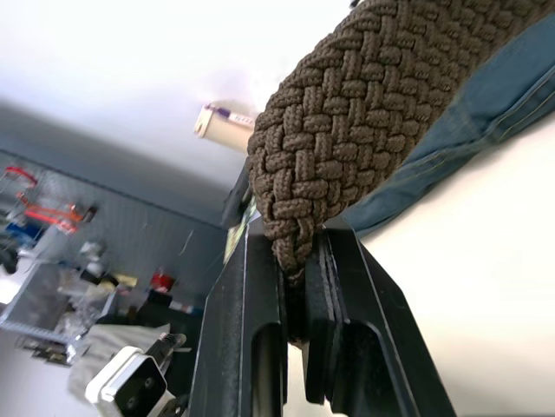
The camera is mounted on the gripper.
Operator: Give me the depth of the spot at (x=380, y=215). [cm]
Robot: 31.3
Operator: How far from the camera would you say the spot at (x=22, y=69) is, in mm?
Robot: 877
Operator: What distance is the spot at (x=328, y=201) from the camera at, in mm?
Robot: 74
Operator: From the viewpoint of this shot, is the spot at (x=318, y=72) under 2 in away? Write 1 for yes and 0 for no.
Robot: 0
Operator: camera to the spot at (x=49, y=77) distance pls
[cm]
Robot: 88.0
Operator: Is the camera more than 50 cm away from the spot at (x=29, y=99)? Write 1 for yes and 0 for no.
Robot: 1
